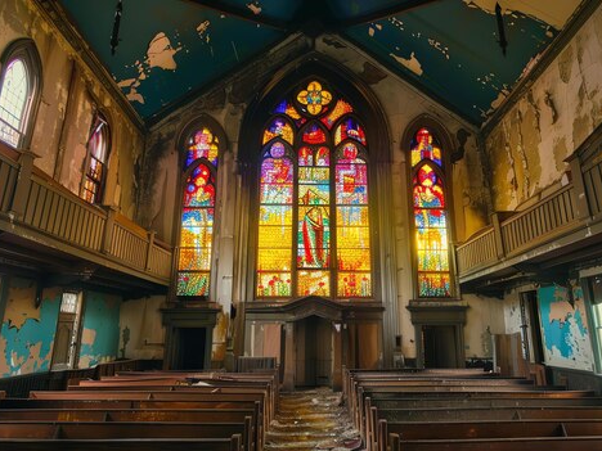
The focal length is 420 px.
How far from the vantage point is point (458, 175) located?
43.3ft

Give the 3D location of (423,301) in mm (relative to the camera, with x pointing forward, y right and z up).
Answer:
(12199, 3641, -2241)

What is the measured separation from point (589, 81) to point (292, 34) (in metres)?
8.88

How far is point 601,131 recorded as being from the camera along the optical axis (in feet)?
19.4

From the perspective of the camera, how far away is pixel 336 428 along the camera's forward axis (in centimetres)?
722

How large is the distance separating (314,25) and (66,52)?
285 inches

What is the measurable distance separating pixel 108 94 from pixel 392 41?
27.1ft

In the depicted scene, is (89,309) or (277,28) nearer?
(89,309)

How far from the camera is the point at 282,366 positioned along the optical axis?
11755 mm

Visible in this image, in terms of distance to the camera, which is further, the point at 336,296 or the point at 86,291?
the point at 336,296

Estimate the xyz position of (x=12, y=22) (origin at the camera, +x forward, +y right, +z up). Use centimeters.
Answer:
(748, -503, 355)

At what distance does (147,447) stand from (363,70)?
13.2 metres

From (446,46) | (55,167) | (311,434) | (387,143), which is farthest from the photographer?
(387,143)

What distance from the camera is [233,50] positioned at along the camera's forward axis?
42.8ft

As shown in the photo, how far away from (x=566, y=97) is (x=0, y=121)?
36.4ft

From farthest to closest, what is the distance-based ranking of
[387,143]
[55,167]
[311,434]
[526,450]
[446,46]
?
[387,143] → [446,46] → [55,167] → [311,434] → [526,450]

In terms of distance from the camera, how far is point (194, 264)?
12780mm

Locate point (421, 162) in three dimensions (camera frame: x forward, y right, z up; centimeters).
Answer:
(1343, 392, 205)

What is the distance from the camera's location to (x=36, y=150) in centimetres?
833

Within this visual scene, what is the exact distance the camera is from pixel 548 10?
8.51m

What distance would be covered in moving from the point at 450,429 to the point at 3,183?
20.1 ft

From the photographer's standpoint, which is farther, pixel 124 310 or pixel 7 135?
pixel 124 310

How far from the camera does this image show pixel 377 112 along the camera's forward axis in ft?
45.0
